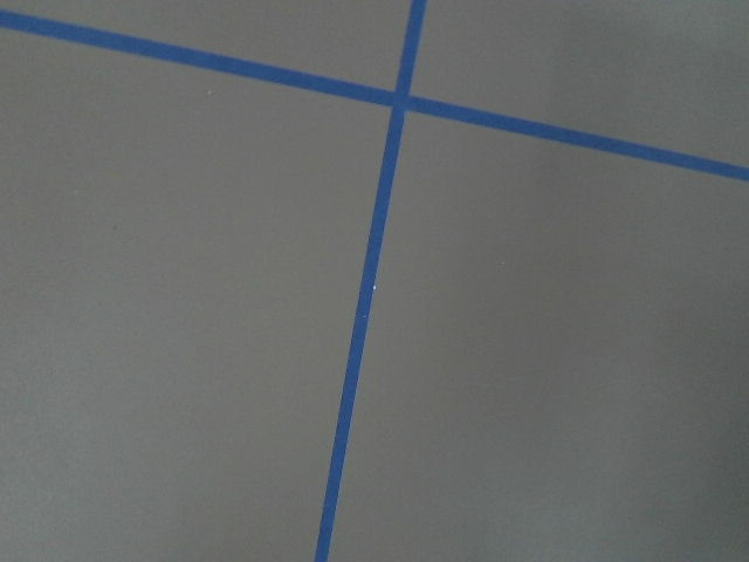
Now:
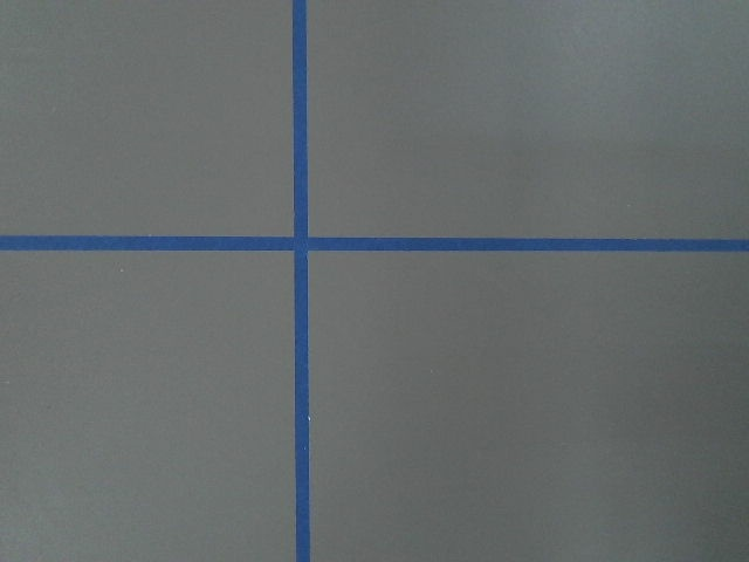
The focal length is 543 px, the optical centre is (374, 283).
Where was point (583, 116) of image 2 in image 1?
[718, 21]
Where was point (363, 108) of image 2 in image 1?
out of view
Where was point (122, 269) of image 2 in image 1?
[210, 91]
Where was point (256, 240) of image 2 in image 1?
[355, 88]
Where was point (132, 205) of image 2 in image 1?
[231, 21]
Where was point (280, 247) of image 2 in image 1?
[378, 100]
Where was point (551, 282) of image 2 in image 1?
[642, 194]
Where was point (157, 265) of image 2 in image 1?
[248, 94]
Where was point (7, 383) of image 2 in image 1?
[76, 190]
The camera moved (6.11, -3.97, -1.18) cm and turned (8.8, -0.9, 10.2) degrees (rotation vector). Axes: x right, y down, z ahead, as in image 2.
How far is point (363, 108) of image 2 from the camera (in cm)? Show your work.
Match in image 1: out of view, so can't triangulate
Estimated depth: about 40.8 cm
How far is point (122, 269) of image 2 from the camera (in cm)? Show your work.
Match in image 1: (210, 91)
Lens distortion: small
With the camera's turn undone = (210, 91) rotated by (-8.8, 0.9, -10.2) degrees = (202, 210)
Shift in x = 202 - 122 = 80 px
Pixels from centre = 202 - 374 = -172 px
Depth = (focal length * move right - pixels from centre * move ahead) / shift = (543 * 6.11 - (-172) * (-1.18)) / 80 = (3317.73 - 202.96) / 80 = 3114.77 / 80 = 38.9 cm
